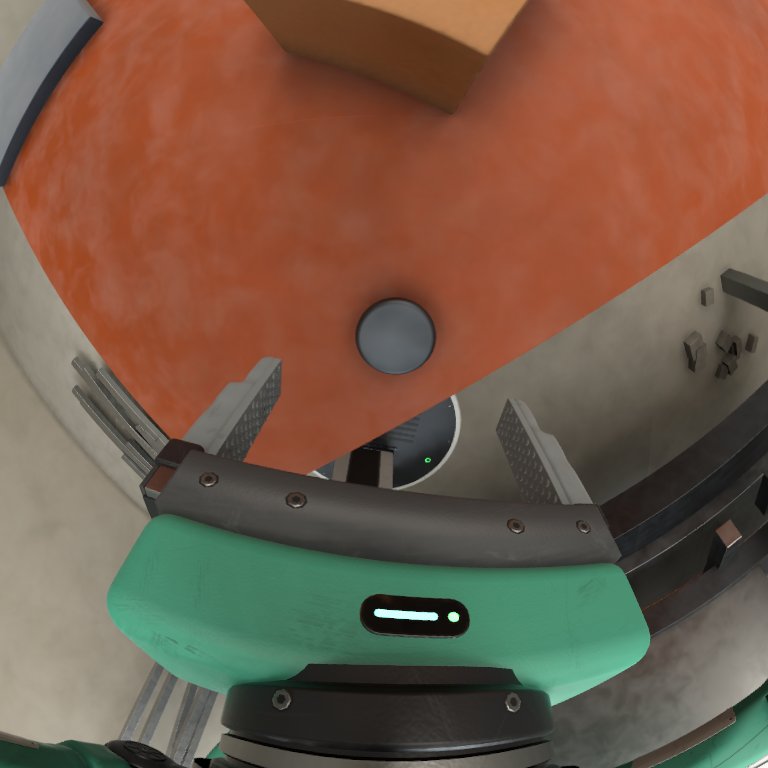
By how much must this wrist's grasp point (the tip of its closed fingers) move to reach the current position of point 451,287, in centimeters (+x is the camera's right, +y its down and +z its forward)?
(4.3, -7.5, 6.9)

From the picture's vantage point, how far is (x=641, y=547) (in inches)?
27.65

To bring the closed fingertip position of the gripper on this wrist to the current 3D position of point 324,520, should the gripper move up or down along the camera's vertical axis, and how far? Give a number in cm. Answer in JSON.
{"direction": "down", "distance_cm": 2.2}

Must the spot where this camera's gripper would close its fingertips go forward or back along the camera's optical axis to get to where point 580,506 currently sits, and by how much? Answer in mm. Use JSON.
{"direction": "back", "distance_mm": 85}

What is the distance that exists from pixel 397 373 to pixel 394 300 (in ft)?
0.173

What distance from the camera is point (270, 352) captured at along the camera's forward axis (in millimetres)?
262

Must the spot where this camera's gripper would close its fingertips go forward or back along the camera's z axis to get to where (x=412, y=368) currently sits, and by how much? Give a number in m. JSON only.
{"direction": "forward", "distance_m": 0.075}

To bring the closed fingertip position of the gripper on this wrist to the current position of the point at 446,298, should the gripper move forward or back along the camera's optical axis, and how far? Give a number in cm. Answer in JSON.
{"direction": "forward", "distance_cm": 7.3}

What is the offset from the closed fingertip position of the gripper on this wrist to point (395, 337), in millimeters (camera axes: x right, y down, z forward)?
(3, -37, 65)

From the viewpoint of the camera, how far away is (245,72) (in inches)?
6.23

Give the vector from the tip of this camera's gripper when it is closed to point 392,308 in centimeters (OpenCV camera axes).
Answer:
(0.1, -5.5, 5.6)

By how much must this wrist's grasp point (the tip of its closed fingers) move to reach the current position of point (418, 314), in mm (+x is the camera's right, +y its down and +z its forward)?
(18, -52, 57)

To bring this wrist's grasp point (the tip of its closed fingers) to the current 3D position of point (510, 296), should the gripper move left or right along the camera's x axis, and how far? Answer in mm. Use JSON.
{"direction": "right", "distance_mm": 88}

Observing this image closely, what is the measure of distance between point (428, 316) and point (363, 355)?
0.052 metres

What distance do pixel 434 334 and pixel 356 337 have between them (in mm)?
53

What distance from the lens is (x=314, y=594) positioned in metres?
0.049

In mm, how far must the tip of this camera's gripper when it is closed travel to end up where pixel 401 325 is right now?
76

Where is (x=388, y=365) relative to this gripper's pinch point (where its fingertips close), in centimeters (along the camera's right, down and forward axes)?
(-0.2, -1.9, 7.5)

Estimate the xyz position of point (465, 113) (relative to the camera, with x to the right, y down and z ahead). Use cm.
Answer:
(5.4, -18.1, 17.5)

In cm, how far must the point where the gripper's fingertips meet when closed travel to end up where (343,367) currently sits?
10.9
